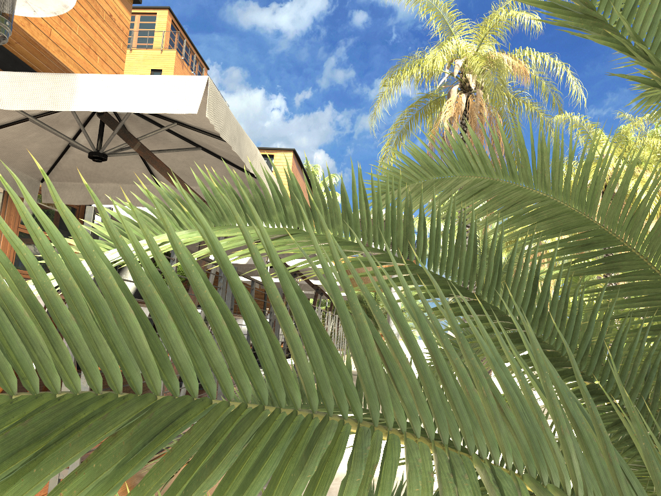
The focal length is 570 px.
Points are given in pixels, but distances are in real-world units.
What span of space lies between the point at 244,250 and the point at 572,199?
1.27m

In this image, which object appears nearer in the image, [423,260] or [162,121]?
[423,260]

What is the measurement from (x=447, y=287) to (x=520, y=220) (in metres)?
0.90

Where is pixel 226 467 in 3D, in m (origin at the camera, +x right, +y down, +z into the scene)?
(-0.08, 0.18, 0.46)

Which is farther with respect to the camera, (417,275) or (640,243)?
(640,243)

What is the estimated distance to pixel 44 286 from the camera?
592 millimetres

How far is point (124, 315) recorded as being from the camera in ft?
1.91

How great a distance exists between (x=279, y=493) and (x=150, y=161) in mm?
3976

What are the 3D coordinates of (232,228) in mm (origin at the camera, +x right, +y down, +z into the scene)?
(-287, -26, 1667)

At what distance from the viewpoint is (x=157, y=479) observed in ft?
1.42

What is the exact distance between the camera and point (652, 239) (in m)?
1.84

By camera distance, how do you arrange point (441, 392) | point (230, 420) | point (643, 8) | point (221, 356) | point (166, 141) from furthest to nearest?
point (166, 141)
point (643, 8)
point (441, 392)
point (221, 356)
point (230, 420)

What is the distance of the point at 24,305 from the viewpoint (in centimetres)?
57

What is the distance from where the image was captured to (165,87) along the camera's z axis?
295cm

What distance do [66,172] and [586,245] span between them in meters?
4.79

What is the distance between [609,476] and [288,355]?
11536 mm

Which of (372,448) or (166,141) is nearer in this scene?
(372,448)

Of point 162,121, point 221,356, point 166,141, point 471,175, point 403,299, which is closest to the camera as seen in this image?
point 221,356

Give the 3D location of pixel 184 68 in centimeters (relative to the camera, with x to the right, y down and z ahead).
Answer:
(-821, -953, 3229)

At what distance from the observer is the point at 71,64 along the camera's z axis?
5.63 m

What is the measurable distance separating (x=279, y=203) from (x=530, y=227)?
3.12 ft

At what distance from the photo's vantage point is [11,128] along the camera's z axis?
442 centimetres

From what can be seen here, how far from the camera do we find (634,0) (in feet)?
3.99
